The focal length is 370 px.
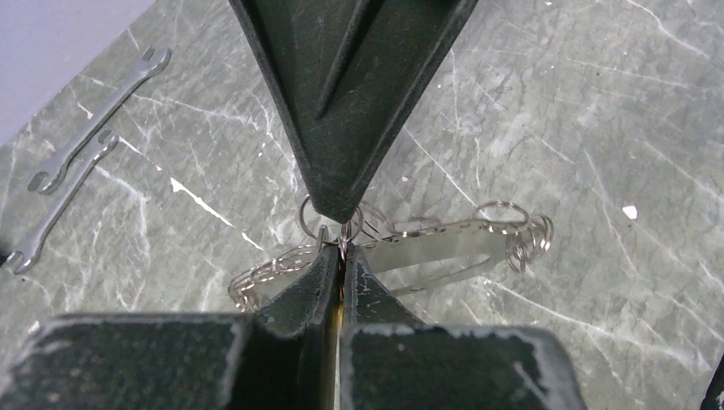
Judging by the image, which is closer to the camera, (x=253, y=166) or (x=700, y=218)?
(x=700, y=218)

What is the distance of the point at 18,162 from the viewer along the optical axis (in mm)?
444

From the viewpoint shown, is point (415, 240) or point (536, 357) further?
point (415, 240)

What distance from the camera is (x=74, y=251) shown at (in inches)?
14.21

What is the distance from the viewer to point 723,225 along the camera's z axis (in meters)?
0.233

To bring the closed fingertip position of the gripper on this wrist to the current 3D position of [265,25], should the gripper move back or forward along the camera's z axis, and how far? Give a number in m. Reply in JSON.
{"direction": "back", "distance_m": 0.053}

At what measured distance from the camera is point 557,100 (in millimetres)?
300

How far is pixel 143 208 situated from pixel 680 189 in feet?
1.470

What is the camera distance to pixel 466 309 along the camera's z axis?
25.0 centimetres

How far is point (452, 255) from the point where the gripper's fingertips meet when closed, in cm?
14.0

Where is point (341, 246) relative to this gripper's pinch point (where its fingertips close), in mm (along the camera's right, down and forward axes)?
(-1, -3, -11)

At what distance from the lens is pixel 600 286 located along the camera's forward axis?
23.6 cm

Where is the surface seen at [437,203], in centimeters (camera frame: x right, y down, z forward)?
(6.0, -0.3, 28.8)

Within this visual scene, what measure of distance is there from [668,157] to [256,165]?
1.086ft

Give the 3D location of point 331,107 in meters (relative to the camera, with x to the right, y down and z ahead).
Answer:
(-0.008, -0.028, 0.104)

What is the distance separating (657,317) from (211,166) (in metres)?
0.373

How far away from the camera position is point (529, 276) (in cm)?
25.0

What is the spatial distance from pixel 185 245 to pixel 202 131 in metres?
0.129

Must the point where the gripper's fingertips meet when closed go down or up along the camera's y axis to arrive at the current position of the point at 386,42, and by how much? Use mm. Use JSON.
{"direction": "up", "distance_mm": 59}

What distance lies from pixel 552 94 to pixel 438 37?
0.855 ft

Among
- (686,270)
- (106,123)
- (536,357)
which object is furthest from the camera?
(106,123)

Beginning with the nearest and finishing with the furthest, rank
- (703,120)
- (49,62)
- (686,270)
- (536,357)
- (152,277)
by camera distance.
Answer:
1. (536,357)
2. (686,270)
3. (703,120)
4. (152,277)
5. (49,62)

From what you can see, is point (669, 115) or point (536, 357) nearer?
point (536, 357)

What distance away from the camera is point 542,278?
0.247 meters

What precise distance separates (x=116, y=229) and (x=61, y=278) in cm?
6.7

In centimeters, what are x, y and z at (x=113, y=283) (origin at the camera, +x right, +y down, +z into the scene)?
(-22.5, 6.9, 33.3)

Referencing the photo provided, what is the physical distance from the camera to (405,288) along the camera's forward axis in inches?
10.50
